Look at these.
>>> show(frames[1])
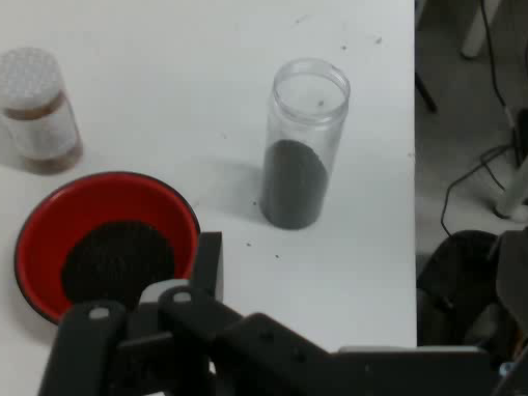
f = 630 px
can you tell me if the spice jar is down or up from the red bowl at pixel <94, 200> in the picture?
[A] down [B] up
B
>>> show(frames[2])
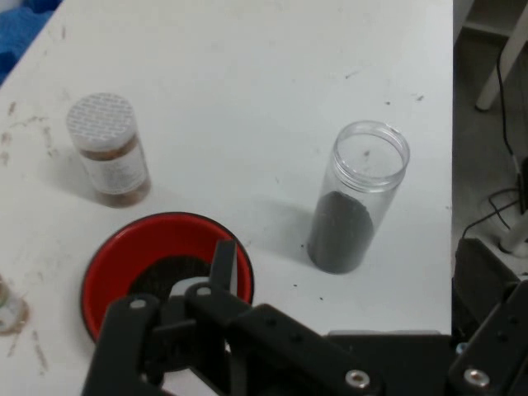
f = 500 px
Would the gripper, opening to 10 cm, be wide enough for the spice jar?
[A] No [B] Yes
B
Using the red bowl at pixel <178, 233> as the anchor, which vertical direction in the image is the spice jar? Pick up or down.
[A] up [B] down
A
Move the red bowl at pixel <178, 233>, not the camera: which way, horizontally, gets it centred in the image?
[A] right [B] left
A
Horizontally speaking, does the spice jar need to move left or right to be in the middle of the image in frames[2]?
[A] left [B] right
B
